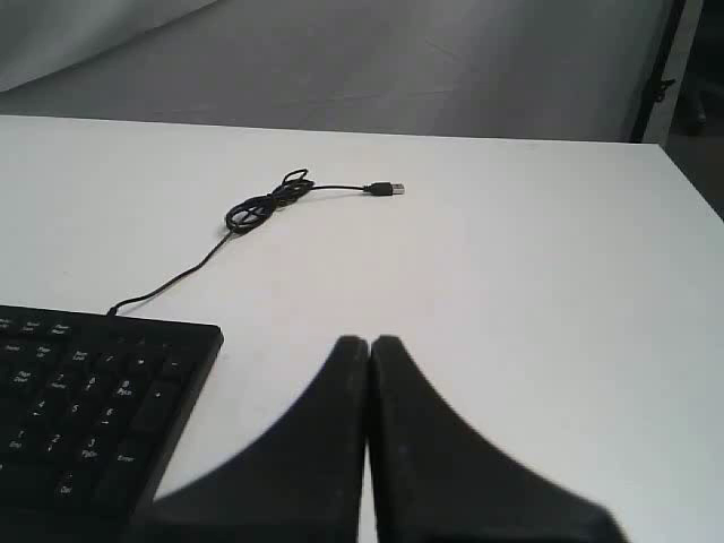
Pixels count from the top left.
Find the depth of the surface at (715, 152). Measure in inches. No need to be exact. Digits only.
83

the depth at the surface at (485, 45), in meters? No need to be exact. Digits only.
0.97

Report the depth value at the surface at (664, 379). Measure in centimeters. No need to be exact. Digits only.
33

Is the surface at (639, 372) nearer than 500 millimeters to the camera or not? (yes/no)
Yes.

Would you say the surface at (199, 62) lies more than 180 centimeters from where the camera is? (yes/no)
No.

